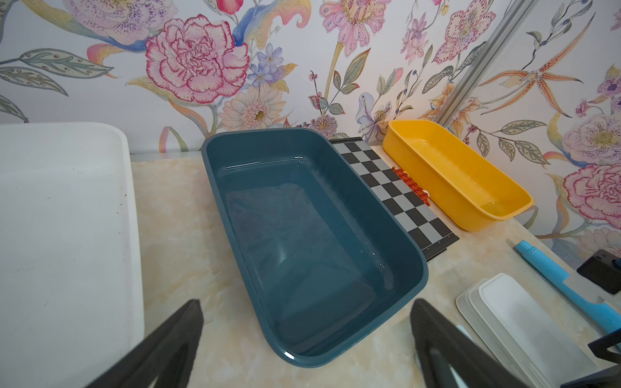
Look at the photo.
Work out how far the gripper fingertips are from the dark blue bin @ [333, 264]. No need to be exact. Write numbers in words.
Twenty-six centimetres.
